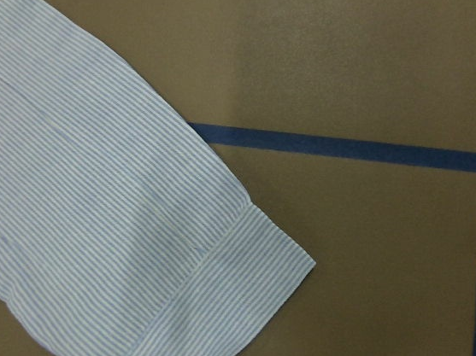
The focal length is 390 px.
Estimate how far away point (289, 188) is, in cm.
20.3
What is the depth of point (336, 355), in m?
0.192
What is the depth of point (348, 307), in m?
0.194
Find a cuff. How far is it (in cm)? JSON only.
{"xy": [256, 266], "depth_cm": 19.9}
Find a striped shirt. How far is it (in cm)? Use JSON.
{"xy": [118, 237], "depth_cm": 20.7}
